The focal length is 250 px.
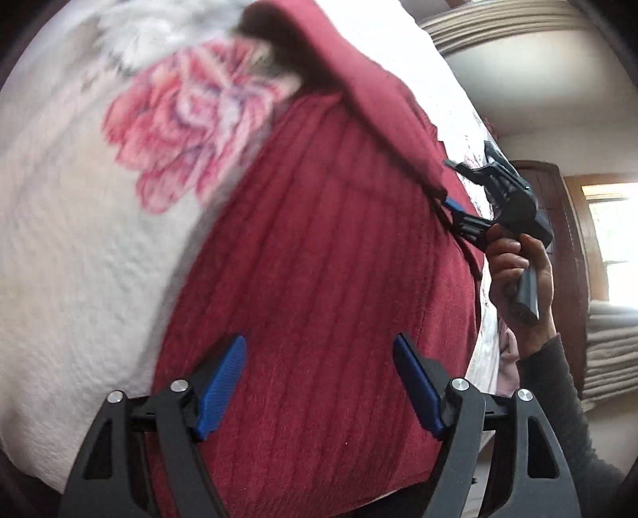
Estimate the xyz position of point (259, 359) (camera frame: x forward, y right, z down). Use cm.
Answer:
(11.7, -3.0, 4.5)

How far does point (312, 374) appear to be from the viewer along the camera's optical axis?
14.1cm

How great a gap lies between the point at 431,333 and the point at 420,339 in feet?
0.099

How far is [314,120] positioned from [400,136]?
141mm

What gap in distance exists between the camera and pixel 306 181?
0.145 meters

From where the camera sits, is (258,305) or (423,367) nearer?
(423,367)

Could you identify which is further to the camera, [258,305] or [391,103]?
[391,103]

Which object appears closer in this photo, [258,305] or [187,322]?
[187,322]

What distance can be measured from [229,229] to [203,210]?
0.049ft

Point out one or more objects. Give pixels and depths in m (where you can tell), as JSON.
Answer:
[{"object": "bright window", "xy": [614, 238]}, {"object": "wooden door", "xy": [558, 238]}, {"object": "white quilt", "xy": [80, 279]}, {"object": "dark red knit sweater", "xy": [311, 279], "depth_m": 0.144}]

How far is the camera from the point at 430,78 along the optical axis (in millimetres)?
550

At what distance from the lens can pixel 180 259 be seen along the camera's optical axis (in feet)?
0.306

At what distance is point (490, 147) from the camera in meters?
0.873

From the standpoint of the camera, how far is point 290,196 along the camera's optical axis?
135mm

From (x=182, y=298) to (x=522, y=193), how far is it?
14.77 inches

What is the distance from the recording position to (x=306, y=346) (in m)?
0.139

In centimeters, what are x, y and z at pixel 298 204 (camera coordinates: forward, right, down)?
(14.0, -1.2, -4.0)

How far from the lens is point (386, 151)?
22.1 cm
